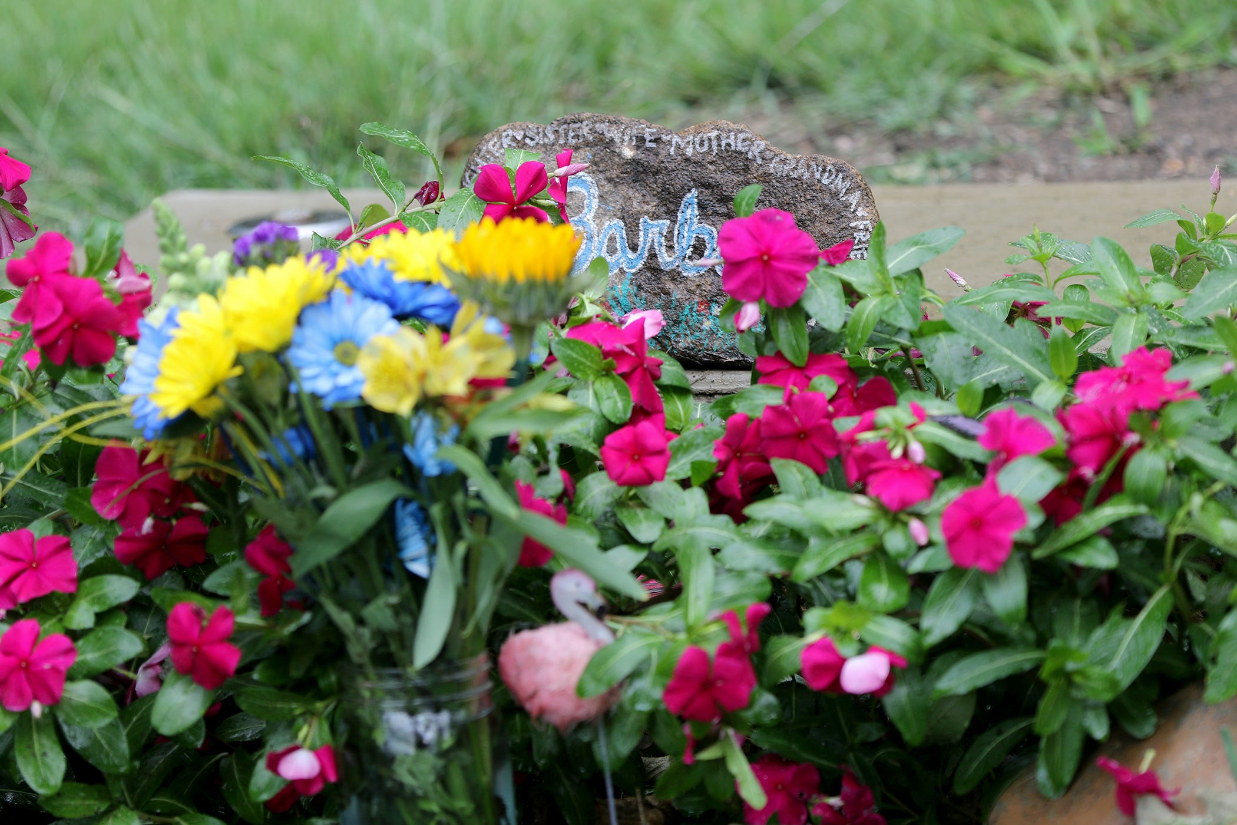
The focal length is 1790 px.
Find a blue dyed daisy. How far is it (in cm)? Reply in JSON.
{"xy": [147, 373], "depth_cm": 67.8}
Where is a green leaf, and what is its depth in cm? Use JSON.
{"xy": [347, 522], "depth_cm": 66.5}
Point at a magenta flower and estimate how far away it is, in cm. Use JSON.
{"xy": [766, 257], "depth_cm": 79.4}
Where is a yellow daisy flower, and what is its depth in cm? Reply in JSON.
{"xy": [195, 361], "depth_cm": 64.9}
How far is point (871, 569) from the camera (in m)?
0.729
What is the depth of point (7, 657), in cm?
74.5
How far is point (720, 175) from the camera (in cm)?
104.3
